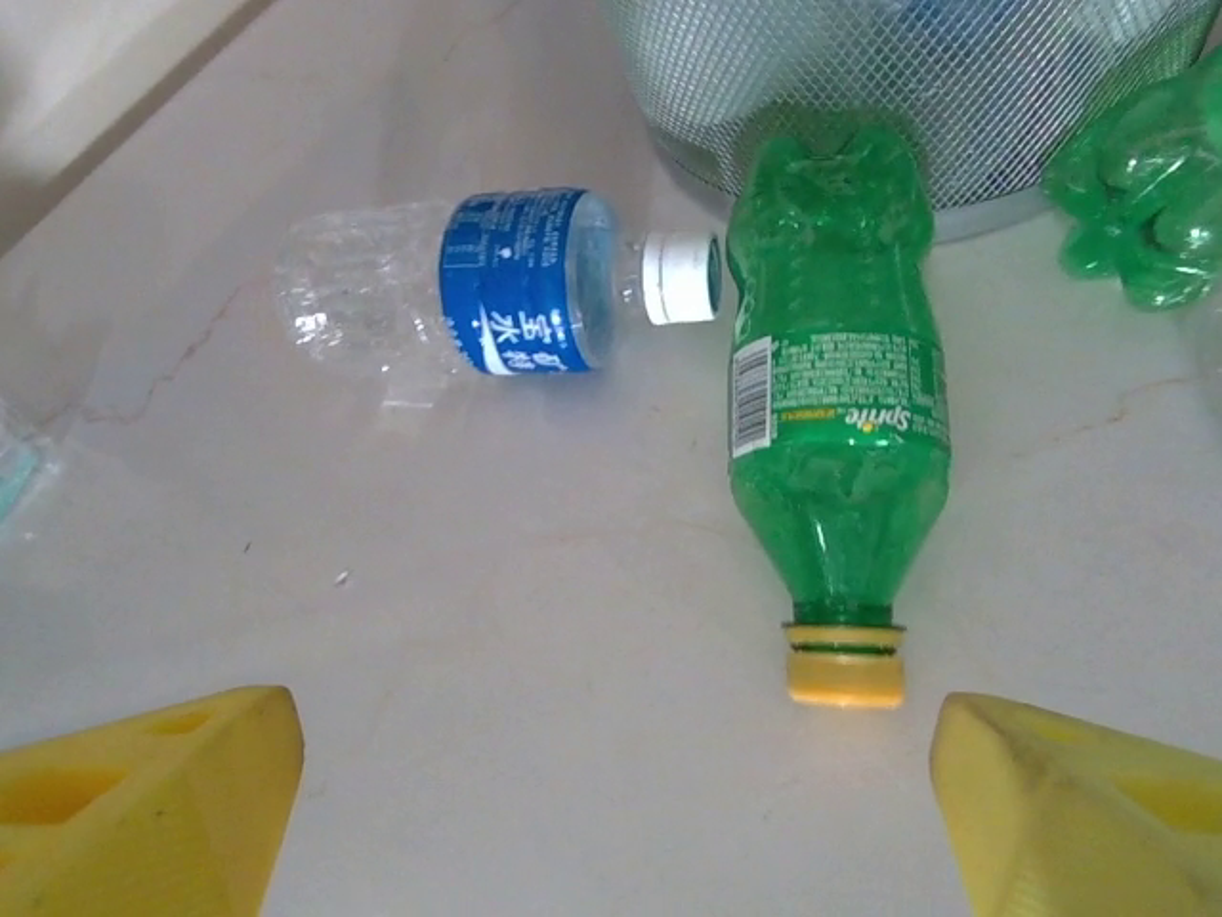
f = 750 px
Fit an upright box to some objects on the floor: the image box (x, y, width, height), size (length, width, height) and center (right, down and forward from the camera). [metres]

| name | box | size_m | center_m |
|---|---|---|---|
| green Sprite bottle | [727, 126, 224, 581] | [0.153, 0.054, 0.065] | [0.063, -0.012, 0.214] |
| clear plastic water bottle | [275, 189, 447, 218] | [0.156, 0.049, 0.063] | [-0.038, -0.053, 0.269] |

